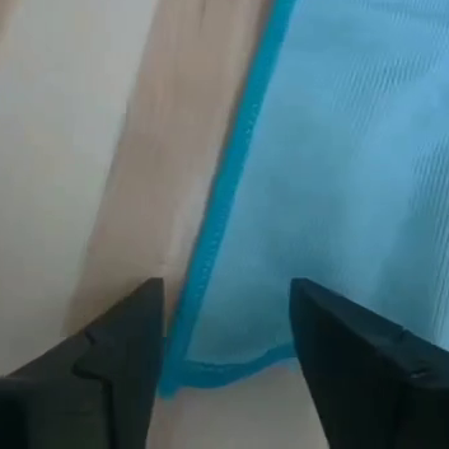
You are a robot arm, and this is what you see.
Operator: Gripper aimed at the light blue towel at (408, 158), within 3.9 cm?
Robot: Nope.
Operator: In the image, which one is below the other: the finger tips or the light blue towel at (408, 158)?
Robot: The finger tips.
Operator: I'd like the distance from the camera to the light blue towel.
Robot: 13.2 cm.
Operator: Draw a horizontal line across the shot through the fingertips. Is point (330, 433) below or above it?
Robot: Below.
